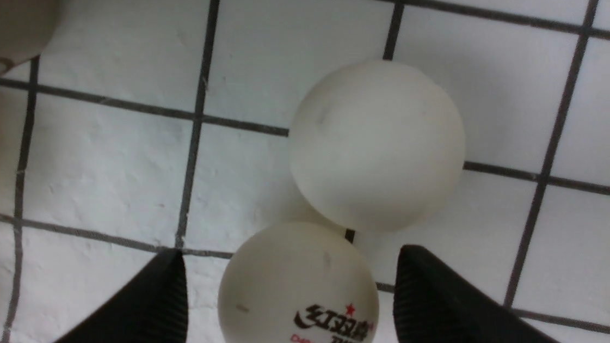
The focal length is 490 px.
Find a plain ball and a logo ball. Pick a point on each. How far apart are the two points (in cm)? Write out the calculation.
Plain ball: pixel (376, 144), depth: about 10.2 cm
Logo ball: pixel (297, 283), depth: about 10.9 cm
Offset in the image plane: about 3.5 cm
Depth offset = 10.9 - 10.2 = 0.7 cm
Straight-line distance = sqrt(offset in the image plane^2 + depth offset^2) = sqrt(3.5^2 + 0.7^2) = 3.6 cm
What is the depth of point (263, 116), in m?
0.138
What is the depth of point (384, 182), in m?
0.104
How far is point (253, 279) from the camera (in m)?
0.112
